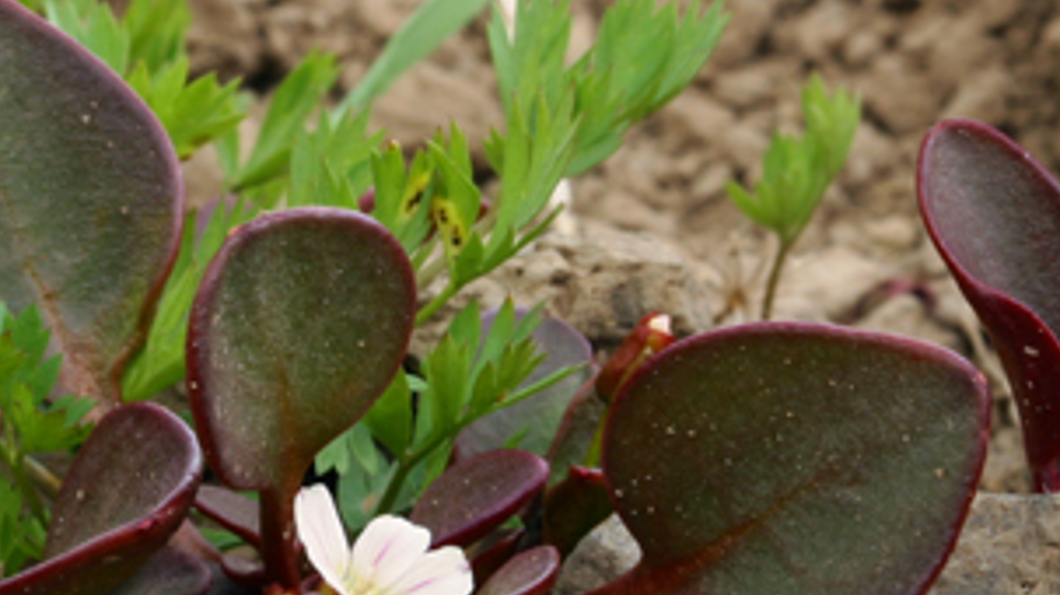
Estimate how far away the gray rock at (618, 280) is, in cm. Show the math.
Endpoints: (484, 280), (723, 312)
Actual size ≈ 2.2 cm
Size in pixels = √((723 − 484)² + (312 − 280)²) = 241 px
Focal length ≈ 6000 px
Depth = focal length × actual size / size in pixels = 6000 × 2.2 / 241 = 54.8 cm
